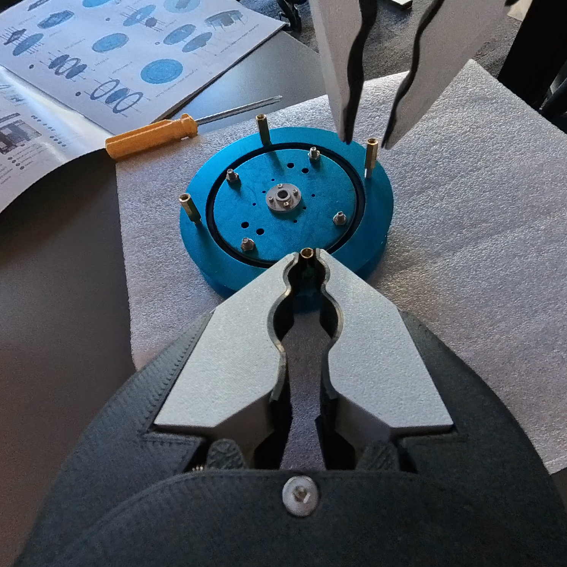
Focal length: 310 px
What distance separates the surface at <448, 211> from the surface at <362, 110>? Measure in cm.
around 11.2 cm
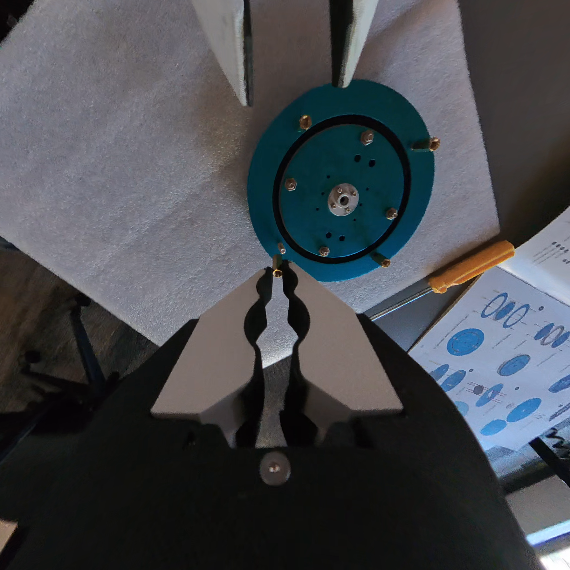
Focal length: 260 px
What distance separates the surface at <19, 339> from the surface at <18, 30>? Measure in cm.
around 132.9 cm
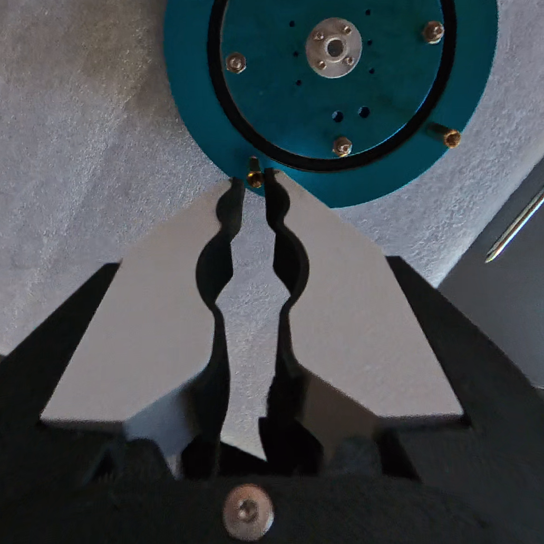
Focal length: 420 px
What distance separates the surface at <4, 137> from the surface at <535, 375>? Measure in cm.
around 30.2 cm
